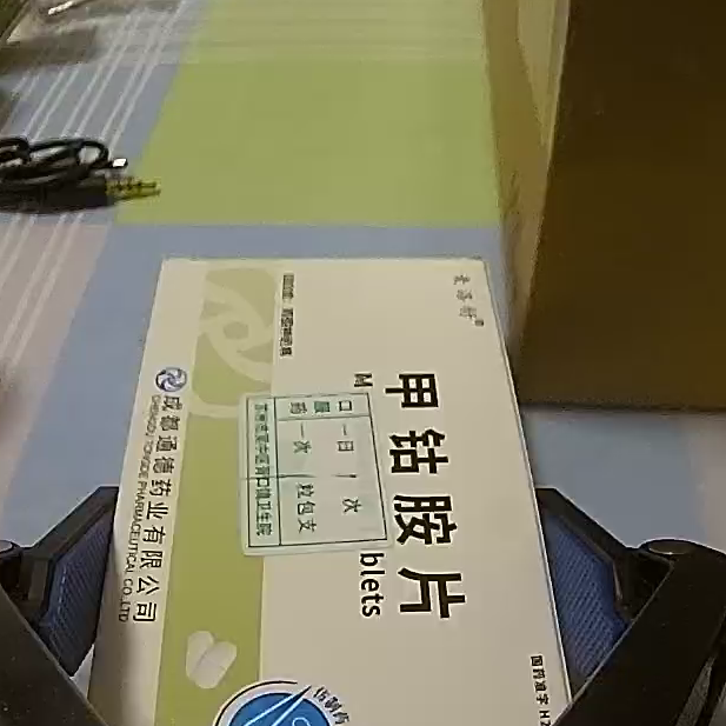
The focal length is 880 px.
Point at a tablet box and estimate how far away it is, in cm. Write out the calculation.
Position in the image: (332, 481)
Edge pixels: (114, 513), (538, 513)
Span in pixels = 538 − 114 = 424 px
True span ≈ 6.3 cm
Distance = focal length × true span ÷ span in pixels = 880 × 6.3 ÷ 424 = 13.1 cm
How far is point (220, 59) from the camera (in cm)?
31.7
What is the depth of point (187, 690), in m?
0.104
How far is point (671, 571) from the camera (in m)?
0.087
